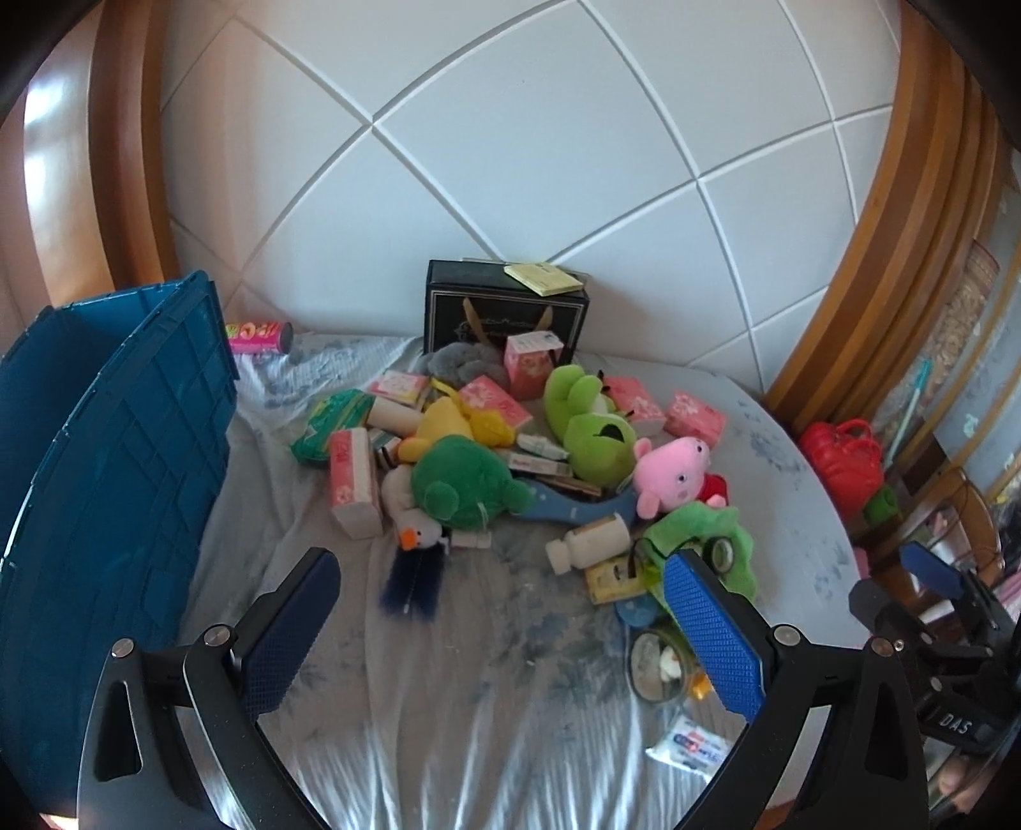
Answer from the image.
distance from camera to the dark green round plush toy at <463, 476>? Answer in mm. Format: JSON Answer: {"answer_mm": 436}
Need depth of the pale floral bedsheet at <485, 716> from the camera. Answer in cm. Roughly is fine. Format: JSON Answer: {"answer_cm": 35}
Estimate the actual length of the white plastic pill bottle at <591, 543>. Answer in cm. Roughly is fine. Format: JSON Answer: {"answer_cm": 10}
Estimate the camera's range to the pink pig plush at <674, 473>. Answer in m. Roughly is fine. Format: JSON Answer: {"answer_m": 0.46}
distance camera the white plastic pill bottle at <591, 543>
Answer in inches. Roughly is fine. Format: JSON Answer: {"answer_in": 18}
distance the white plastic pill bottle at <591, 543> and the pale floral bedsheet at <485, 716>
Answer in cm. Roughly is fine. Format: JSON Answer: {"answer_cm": 24}
